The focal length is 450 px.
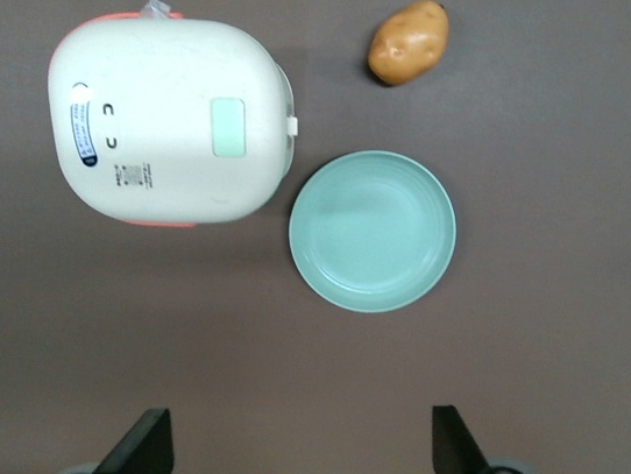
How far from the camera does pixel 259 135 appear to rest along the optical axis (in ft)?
1.170

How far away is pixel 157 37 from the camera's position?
0.343 metres

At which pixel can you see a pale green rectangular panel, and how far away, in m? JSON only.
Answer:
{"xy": [227, 126], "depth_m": 0.352}

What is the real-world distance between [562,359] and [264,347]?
39.8cm

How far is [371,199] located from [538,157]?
0.202 metres

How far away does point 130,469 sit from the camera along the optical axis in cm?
11.3

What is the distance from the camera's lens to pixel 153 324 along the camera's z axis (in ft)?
1.970

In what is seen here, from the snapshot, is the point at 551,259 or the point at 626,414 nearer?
the point at 551,259

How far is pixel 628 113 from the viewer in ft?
1.643

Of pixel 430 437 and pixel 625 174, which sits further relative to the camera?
pixel 430 437

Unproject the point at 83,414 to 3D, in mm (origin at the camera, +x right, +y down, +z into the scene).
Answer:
(-330, 252, 641)

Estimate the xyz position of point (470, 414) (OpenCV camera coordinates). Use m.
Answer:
(0.216, 0.246, 0.605)

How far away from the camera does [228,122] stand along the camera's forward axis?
352mm

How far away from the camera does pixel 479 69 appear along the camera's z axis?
501 millimetres

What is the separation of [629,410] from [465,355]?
0.813 ft

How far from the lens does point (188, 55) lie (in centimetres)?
34.2

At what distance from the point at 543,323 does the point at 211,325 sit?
1.426 ft

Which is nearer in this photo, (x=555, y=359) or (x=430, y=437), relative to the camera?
(x=555, y=359)
